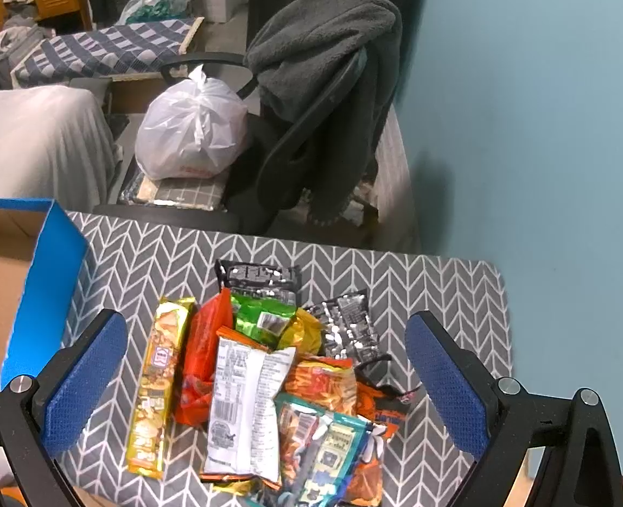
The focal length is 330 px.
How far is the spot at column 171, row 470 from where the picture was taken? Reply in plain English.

The distance between the camera and the spot at column 171, row 470 comes out to 30.4 cm.

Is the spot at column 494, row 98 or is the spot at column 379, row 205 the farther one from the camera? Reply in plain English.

Checking the spot at column 494, row 98 against the spot at column 379, row 205, the farther from the camera turns out to be the spot at column 379, row 205.

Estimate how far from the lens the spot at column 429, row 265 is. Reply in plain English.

In this image, the depth of the spot at column 429, row 265 is roughly 47.1 cm.

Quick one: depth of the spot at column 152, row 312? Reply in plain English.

Looking through the camera, the spot at column 152, row 312 is about 39.1 cm away.

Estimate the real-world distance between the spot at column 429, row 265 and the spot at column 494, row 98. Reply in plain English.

From the spot at column 429, row 265 to the spot at column 494, row 98 it is 32.4 cm.

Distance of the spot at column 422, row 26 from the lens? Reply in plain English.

The z-distance from the camera to the spot at column 422, row 26 is 76.6 cm.

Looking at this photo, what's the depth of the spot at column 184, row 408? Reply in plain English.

The distance between the camera and the spot at column 184, row 408 comes out to 30.8 cm.

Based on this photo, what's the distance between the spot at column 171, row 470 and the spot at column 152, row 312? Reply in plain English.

The 3D distance between the spot at column 171, row 470 and the spot at column 152, row 312 comes to 20.5 cm.

